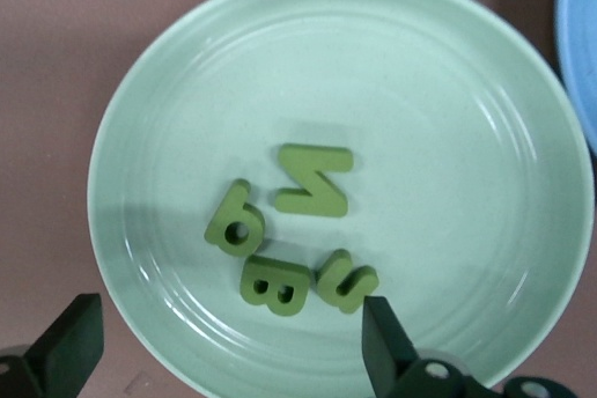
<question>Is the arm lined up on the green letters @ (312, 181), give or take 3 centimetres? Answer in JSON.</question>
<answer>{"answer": false}</answer>
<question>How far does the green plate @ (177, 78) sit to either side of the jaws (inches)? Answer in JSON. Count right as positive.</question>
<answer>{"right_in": -0.9}</answer>
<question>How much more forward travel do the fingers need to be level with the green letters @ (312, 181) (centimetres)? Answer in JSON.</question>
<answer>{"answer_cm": 3.0}</answer>
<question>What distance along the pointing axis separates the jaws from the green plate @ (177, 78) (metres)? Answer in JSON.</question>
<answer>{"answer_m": 0.028}</answer>
